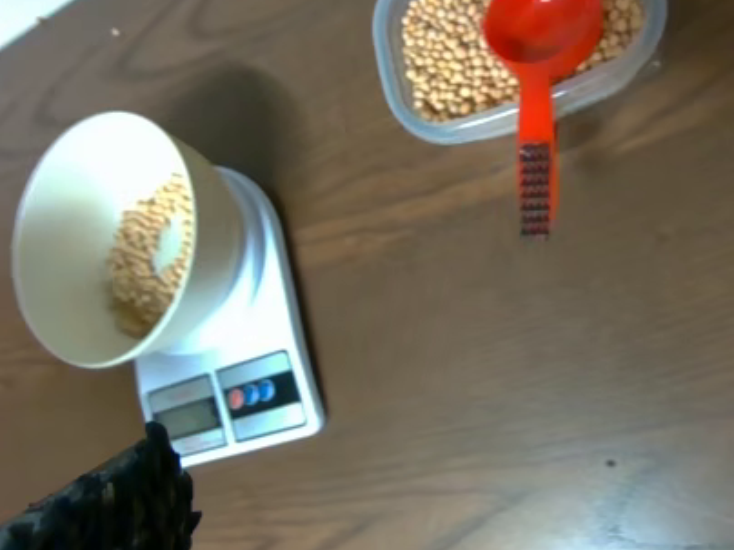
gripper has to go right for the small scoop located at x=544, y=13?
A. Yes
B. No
A
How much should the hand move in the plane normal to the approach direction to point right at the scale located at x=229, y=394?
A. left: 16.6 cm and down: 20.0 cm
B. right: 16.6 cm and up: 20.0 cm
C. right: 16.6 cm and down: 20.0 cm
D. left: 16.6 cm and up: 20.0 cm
A
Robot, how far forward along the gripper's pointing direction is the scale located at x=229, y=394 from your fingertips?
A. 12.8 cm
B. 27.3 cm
B
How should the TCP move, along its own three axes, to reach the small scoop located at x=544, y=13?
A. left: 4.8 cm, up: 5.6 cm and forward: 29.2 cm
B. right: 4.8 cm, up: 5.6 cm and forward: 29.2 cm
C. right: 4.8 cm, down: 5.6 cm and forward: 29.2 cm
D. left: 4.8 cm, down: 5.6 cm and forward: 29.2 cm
B
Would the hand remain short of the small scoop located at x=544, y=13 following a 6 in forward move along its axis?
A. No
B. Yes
B
